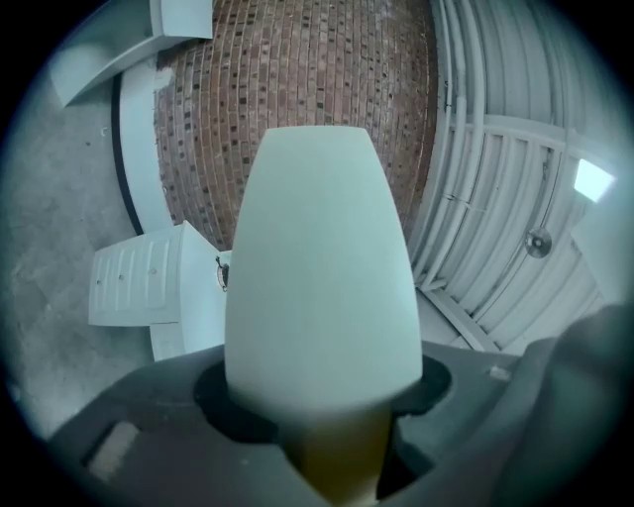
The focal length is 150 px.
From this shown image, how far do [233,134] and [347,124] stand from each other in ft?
2.315

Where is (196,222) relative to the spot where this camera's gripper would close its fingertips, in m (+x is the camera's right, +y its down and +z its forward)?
(-0.855, -0.278, 0.737)

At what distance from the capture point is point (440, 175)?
39.09 inches

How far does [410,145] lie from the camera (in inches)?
37.25

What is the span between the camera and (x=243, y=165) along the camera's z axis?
77.2 cm

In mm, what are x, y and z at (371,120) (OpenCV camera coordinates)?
(360, -930, 792)

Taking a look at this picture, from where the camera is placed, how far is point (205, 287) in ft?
1.922

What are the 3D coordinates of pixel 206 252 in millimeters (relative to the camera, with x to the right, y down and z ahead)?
(-552, -14, 629)

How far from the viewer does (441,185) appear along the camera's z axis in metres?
1.042

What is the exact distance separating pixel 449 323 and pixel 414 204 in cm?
134.4

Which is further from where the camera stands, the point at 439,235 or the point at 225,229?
the point at 439,235

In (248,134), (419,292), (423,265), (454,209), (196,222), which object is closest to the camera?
(248,134)

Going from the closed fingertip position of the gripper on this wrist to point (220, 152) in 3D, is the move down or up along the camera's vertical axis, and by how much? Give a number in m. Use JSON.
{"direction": "up", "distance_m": 0.656}

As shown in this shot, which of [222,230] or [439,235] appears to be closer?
[222,230]

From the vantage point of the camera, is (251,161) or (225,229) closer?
(251,161)

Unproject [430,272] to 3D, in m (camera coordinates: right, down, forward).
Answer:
(1.086, 0.177, 1.268)

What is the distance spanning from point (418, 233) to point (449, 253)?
1.570 ft

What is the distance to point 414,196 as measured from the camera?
124.1 cm

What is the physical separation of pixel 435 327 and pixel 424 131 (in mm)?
1865

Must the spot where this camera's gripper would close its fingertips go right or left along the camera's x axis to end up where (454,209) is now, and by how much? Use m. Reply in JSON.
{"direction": "right", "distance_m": 1.123}

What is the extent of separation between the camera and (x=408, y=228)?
1449mm

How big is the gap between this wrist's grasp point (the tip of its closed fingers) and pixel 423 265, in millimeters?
1665

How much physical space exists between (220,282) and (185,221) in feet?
1.263

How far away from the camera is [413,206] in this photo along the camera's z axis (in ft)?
4.286

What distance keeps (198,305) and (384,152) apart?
1.468 metres

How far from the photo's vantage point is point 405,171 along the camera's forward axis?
42.38 inches

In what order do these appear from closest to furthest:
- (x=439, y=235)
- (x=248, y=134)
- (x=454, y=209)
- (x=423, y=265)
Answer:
1. (x=248, y=134)
2. (x=454, y=209)
3. (x=439, y=235)
4. (x=423, y=265)
